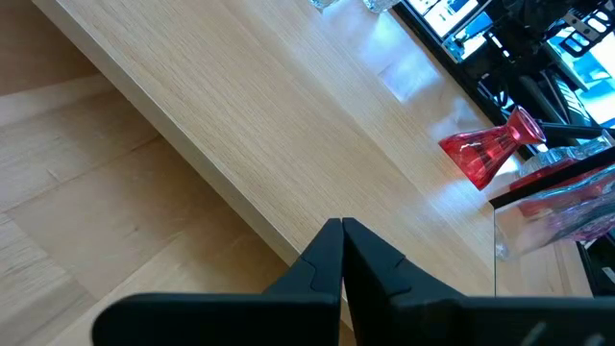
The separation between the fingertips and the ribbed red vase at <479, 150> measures 26.5 cm.
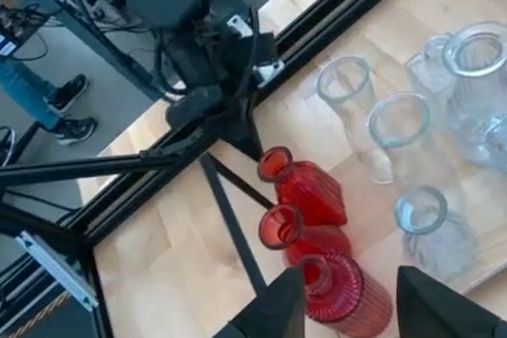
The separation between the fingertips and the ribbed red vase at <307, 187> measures 30.2 cm.
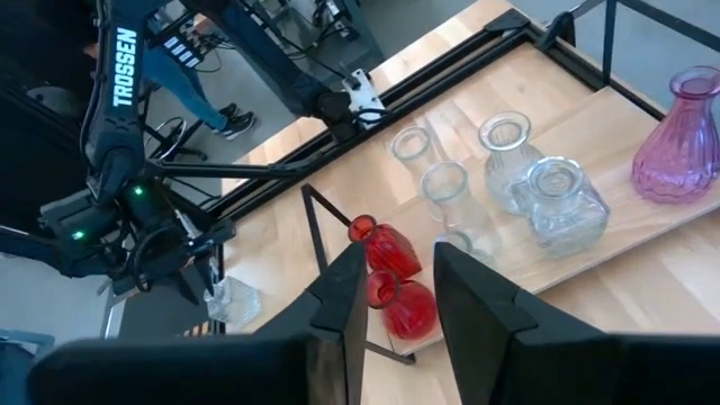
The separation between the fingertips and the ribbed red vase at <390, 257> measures 33.2 cm.
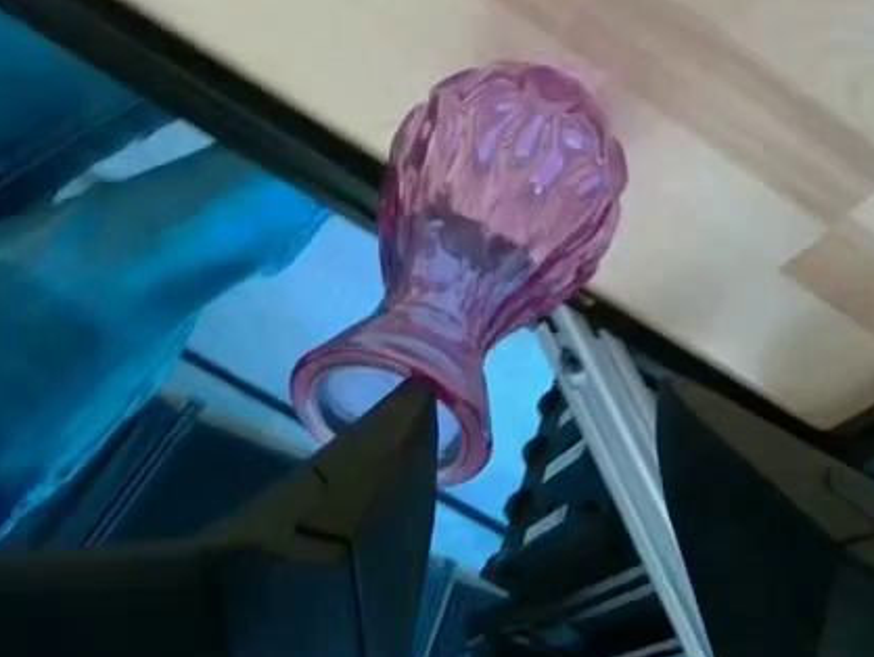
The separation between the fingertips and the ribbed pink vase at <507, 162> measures 5.3 cm.
